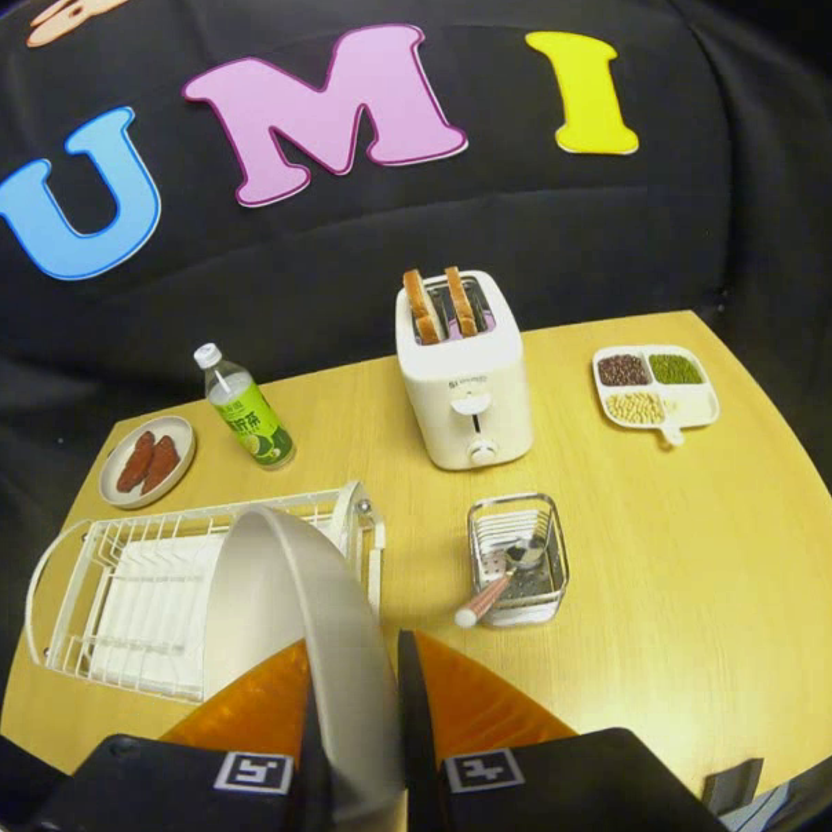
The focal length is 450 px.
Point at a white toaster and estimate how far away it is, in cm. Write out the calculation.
Position in the image: (462, 371)
Edge pixels: (406, 383), (524, 356)
Size in the image = √((524 − 406)² + (383 − 356)²) = 121 px
Real size ≈ 11.3 cm
Depth = focal length × real size / size in the image = 450 × 11.3 / 121 = 42.0 cm
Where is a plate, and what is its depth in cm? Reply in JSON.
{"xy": [168, 426], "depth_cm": 72.4}
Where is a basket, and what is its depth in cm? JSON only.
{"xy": [504, 518], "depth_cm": 36.9}
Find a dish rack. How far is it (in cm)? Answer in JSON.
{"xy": [131, 621], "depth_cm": 47.2}
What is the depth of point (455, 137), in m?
0.469
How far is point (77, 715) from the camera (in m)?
0.411
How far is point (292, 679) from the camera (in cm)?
10.6
